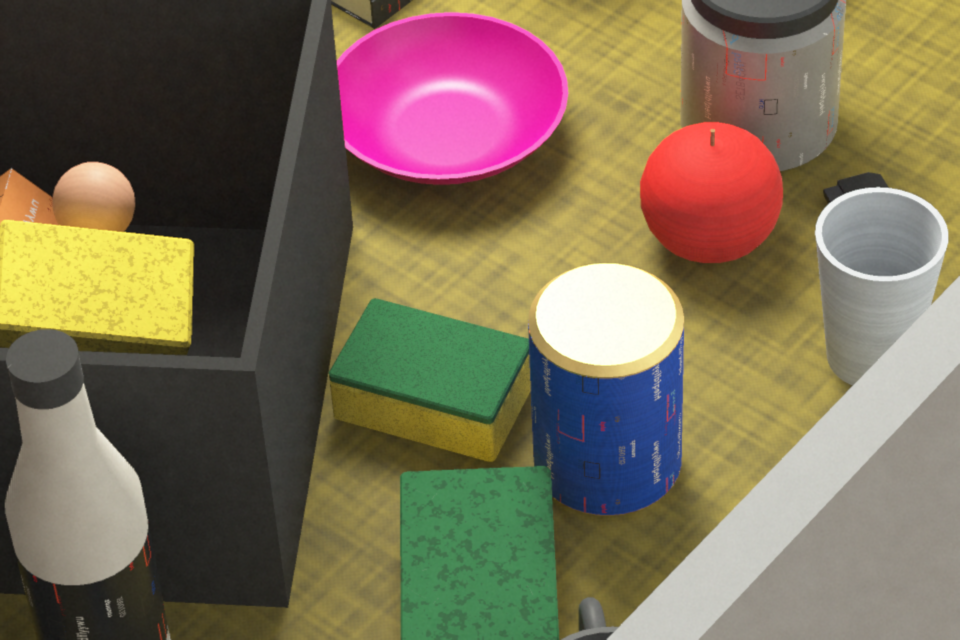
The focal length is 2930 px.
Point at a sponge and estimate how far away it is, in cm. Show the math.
Pixel: (431, 379)
Opposite edges: (340, 353), (523, 404)
Apparent size = sqrt((523 - 340)^2 + (404 - 353)^2) = 190 px
Real size: about 9.6 cm
Distance = focal length * real size / apparent size = 2930 * 9.6 / 190 = 148.0 cm
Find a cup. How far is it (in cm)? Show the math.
Pixel: (875, 249)
Opposite edges: (821, 289), (937, 279)
Apparent size = sqrt((937 - 821)^2 + (289 - 279)^2) = 116 px
Real size: about 5.7 cm
Distance = focal length * real size / apparent size = 2930 * 5.7 / 116 = 144.0 cm
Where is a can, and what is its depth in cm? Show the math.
Pixel: (607, 387)
Opposite edges: (606, 264), (606, 515)
Apparent size = 515 - 264 = 251 px
Real size: about 12.6 cm
Distance = focal length * real size / apparent size = 2930 * 12.6 / 251 = 147.1 cm
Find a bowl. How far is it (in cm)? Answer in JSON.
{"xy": [449, 97], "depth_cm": 165.5}
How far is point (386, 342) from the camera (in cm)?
148.4
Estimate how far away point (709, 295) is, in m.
1.547
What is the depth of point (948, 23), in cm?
168.7
